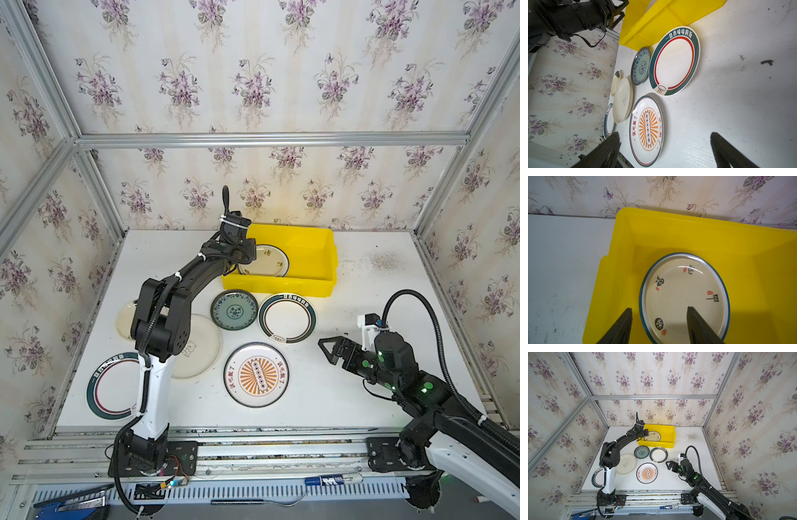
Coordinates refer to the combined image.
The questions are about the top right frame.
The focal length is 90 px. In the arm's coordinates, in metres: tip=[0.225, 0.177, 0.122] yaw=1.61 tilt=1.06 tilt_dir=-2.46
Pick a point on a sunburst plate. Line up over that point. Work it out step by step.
Sunburst plate: pixel (646, 129)
Going straight down, the gripper lands at: (709, 127)
Gap right in the image: about -0.193 m
Gap up in the image: about -0.019 m
Image right, in the arm's axes = (cos(yaw), sin(yaw)) = (cos(1.61), sin(1.61)) = (-0.039, 0.999)
Image up, in the arm's axes = (-sin(yaw), cos(yaw)) = (-0.999, -0.039)
Move = gap right * image right + gap up * image up = -0.193 * (-0.039, 0.999) + (-0.019) * (-0.999, -0.039) = (0.027, -0.192) m
Target = tip + move = (0.225, 0.177) + (0.027, -0.192) = (0.252, -0.015) m
Distance to move = sqrt(0.027^2 + (-0.192)^2) = 0.194 m
Lined up before the move (within 0.02 m)? 0.194 >= 0.02, so no
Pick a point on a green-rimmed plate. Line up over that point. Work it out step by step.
Green-rimmed plate: pixel (673, 60)
Going straight down, the gripper lands at: (709, 127)
Gap right in the image: about -0.072 m
Gap up in the image: about 0.155 m
Image right, in the arm's axes = (cos(yaw), sin(yaw)) = (cos(1.61), sin(1.61)) = (-0.039, 0.999)
Image up, in the arm's axes = (-sin(yaw), cos(yaw)) = (-0.999, -0.039)
Move = gap right * image right + gap up * image up = -0.072 * (-0.039, 0.999) + 0.155 * (-0.999, -0.039) = (-0.152, -0.078) m
Target = tip + move = (0.225, 0.177) + (-0.152, -0.078) = (0.073, 0.099) m
Distance to move = sqrt((-0.152)^2 + (-0.078)^2) = 0.171 m
Lined up before the move (within 0.02 m)? 0.171 >= 0.02, so no
